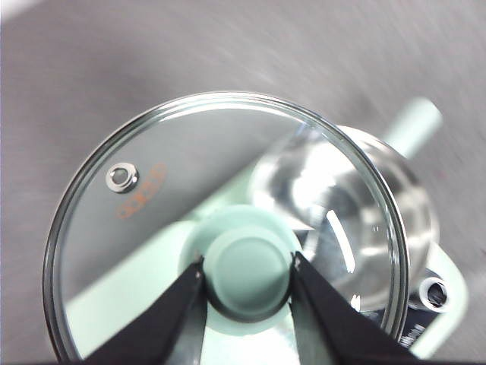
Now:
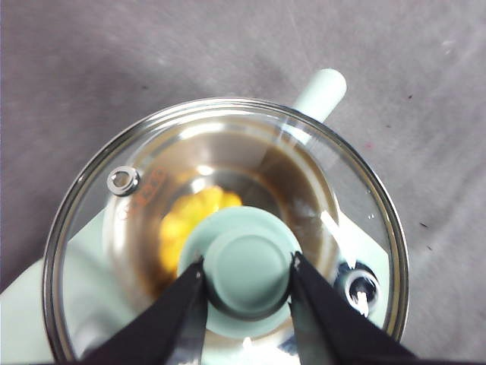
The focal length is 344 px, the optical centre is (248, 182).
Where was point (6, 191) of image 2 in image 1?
hidden
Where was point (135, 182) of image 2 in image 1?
moved
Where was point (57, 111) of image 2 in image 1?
hidden
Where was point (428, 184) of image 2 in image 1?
out of view
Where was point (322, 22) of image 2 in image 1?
[408, 60]
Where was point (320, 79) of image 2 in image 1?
[419, 111]
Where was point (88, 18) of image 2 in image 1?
[209, 35]
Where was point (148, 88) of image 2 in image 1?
hidden
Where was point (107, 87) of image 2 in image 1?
hidden
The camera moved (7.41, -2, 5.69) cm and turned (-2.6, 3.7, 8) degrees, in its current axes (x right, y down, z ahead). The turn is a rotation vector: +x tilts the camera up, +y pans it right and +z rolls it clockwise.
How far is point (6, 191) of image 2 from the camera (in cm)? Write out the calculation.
Same point in image 1: hidden, so can't triangulate
Depth by eye ≈ 35.1 cm
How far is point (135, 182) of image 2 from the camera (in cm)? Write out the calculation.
Same point in image 1: it moved, so can't triangulate
Depth by eye ≈ 14.6 cm
